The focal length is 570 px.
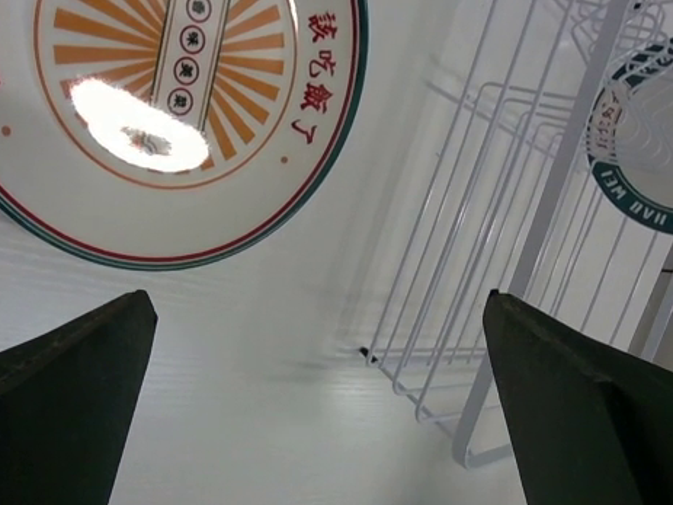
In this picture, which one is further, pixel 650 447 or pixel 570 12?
pixel 570 12

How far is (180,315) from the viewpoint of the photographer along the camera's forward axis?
30.3 cm

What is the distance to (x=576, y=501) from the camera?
3.64 inches

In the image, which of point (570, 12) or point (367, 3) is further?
point (570, 12)

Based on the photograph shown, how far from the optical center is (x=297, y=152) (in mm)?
305

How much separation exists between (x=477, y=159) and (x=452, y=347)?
0.170 m

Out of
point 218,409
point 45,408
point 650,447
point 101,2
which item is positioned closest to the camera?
point 650,447

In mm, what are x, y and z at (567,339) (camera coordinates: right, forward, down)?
(42, 105, 16)

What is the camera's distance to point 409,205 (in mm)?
401

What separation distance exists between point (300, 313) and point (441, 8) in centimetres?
21.6

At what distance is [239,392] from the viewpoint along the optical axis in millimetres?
350

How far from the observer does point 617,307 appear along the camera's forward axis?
767 millimetres

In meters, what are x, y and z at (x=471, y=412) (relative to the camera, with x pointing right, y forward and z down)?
(0.075, 0.317, 0.088)

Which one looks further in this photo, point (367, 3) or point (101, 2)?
point (367, 3)

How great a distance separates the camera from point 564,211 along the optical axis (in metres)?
0.568

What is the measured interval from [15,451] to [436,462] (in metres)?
0.517

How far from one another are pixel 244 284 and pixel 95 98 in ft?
0.432

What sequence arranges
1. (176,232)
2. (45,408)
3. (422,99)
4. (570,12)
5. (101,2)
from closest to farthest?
(45,408) < (101,2) < (176,232) < (422,99) < (570,12)

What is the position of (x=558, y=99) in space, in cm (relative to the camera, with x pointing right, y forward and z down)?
(19.4, 48.9, -13.3)

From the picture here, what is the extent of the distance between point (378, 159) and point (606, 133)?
0.914ft

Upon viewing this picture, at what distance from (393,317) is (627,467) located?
0.357 meters

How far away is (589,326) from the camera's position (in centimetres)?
71.6

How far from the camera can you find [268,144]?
298mm
